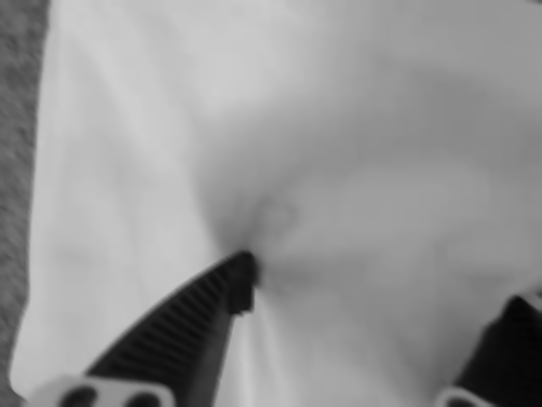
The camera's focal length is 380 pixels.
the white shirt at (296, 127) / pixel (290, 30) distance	1.1 inches
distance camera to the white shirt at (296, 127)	4.6 inches
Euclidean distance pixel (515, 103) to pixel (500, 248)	1.6 inches
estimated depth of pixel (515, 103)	4.0 inches
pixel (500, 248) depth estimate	4.3 inches
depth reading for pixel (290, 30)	4.4 inches
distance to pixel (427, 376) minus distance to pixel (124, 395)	2.0 inches
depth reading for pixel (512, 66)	3.8 inches
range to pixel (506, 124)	4.0 inches
